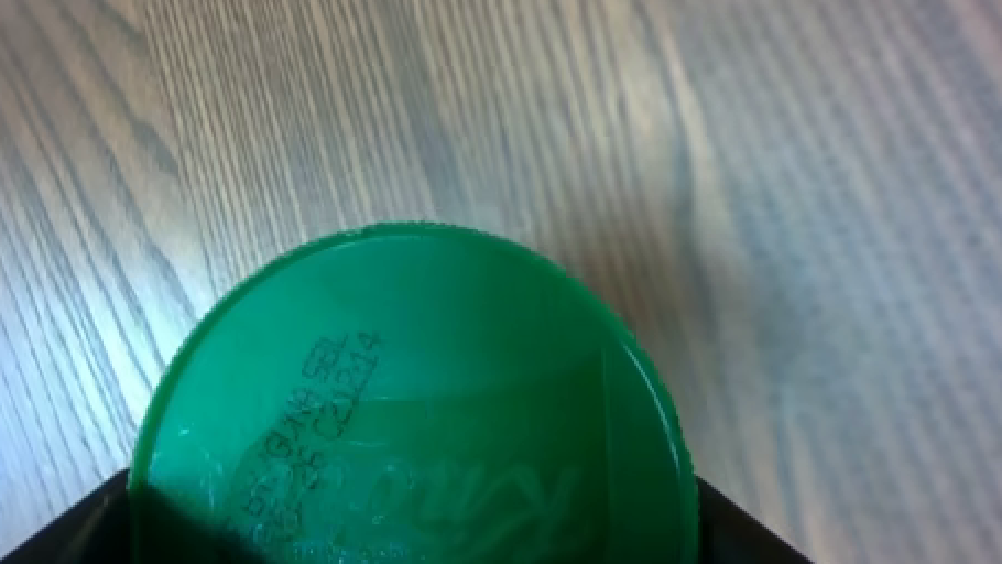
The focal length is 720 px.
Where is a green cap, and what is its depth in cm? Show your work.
Location: (412, 472)
Edge pixels: (139, 435), (679, 433)
Span in pixels = √((679 - 139)² + (435 - 433)²) = 540 px
Real span ≈ 5.7 cm
Depth = focal length × real span / span in pixels = 720 × 5.7 / 540 = 7.6 cm
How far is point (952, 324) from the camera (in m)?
0.19
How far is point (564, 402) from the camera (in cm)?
7.4
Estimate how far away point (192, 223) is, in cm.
24.4
